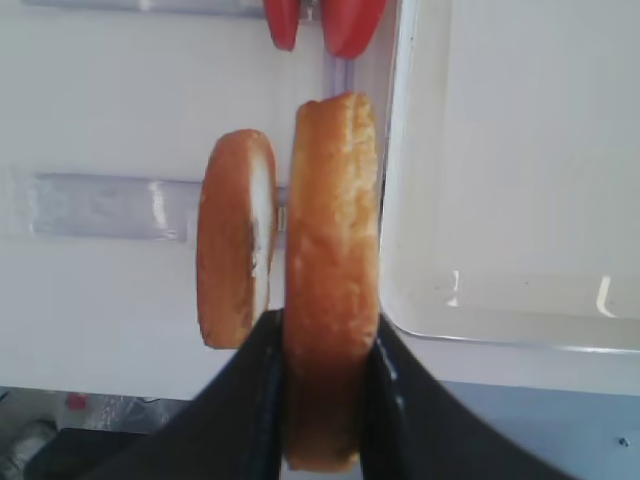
Depth reading at the cream tray at (505, 145)?
Answer: 26.0cm
How far does the camera sit from pixel (334, 49)?
Answer: 20.6cm
What's the camera's distance to pixel (50, 161)?
Answer: 27.1cm
How far apart are pixel (437, 298) and the cream tray at (505, 145) in real space, point to point?
Answer: 8.9cm
Give me the depth of pixel (569, 375).
Answer: 29.2cm
what is distance of pixel (469, 323) to the camera
Answer: 27.3cm
